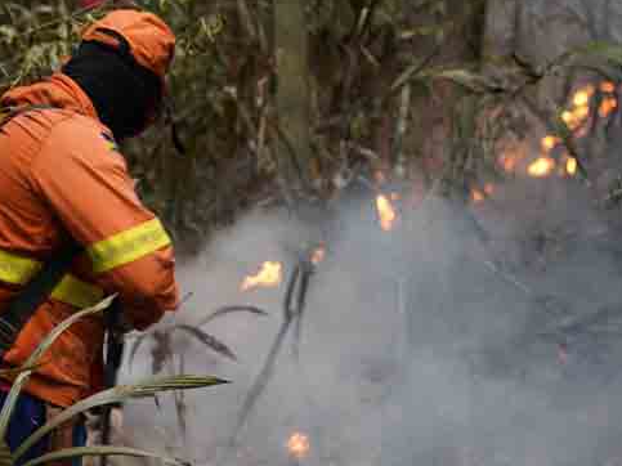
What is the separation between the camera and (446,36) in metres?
5.85

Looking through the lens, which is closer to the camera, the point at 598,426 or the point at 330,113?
the point at 598,426

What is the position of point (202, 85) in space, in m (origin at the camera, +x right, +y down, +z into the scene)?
(-0.75, -1.02, 6.27)

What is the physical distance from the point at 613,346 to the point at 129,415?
2668 millimetres

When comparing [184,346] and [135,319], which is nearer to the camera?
[135,319]

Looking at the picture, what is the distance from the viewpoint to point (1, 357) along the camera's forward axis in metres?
2.54

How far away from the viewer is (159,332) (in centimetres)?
416

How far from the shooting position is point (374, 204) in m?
5.12

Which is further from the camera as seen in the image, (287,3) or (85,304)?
(287,3)

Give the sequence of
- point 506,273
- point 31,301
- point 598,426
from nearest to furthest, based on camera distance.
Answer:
1. point 31,301
2. point 598,426
3. point 506,273

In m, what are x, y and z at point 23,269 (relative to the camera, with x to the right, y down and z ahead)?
(-0.84, 0.11, 2.61)

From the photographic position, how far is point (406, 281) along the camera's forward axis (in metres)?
5.18

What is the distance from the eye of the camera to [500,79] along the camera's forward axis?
15.8ft

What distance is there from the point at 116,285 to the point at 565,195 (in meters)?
5.28

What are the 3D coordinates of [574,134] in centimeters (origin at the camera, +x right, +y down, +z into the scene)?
(225, -84, 799)

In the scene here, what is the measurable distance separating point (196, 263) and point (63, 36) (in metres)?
2.05

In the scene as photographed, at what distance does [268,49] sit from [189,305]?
1.68m

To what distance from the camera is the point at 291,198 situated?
16.9 feet

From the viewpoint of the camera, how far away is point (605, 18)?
7505 millimetres

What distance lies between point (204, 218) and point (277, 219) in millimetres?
683

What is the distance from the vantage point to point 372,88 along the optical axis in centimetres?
597

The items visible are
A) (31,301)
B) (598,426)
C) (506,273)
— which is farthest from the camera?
(506,273)

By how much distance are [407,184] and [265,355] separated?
1273 millimetres
